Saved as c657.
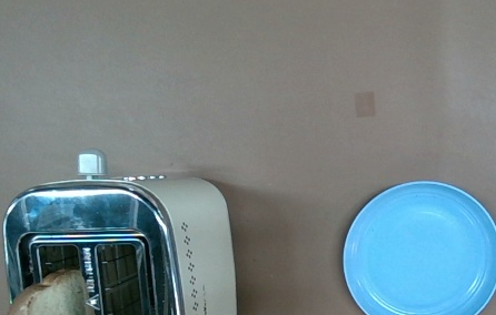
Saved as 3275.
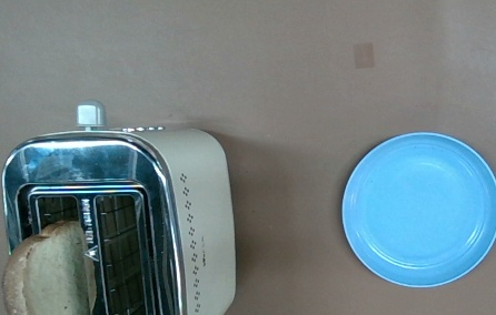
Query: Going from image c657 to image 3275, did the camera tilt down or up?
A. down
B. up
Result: A. down
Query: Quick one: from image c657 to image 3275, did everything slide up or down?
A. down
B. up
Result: B. up
